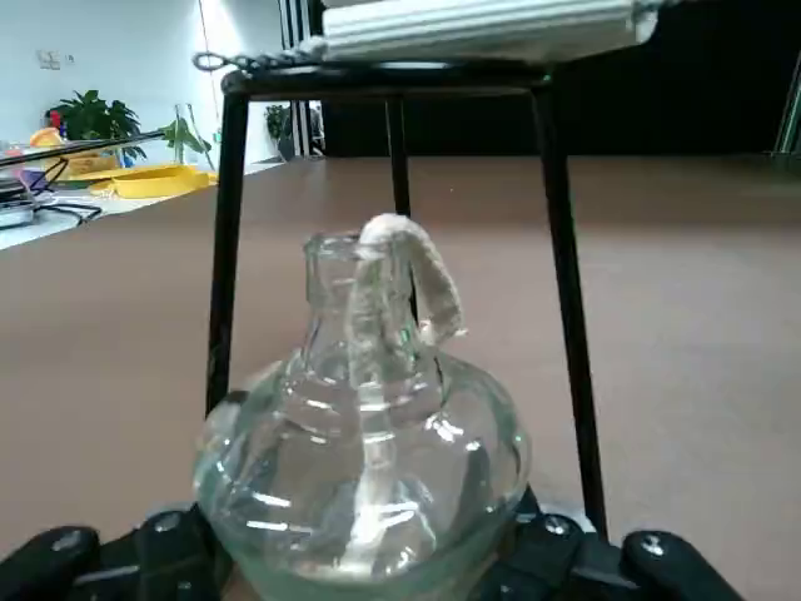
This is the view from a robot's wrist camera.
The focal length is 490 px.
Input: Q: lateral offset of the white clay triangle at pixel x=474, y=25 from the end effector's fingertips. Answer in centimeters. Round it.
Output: right: 2
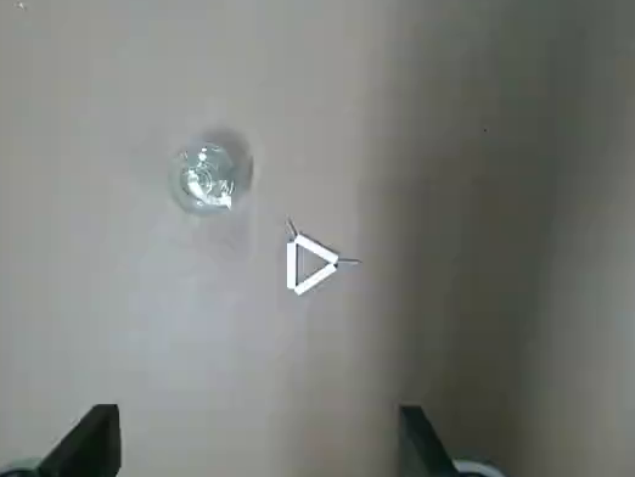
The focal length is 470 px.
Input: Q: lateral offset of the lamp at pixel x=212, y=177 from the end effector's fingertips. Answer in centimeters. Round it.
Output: left: 9
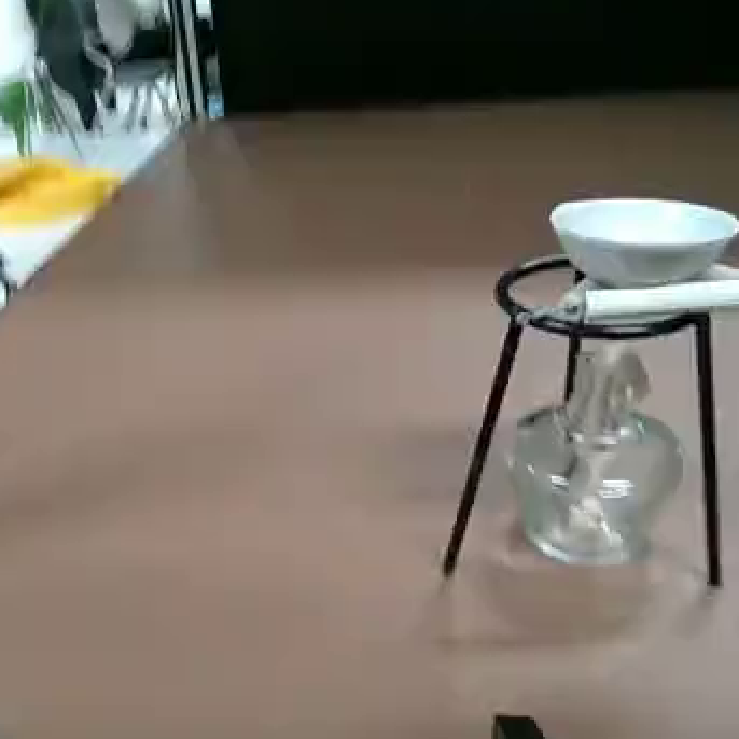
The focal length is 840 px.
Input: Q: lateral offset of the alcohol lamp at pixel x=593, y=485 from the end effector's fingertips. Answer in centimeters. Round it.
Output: right: 14
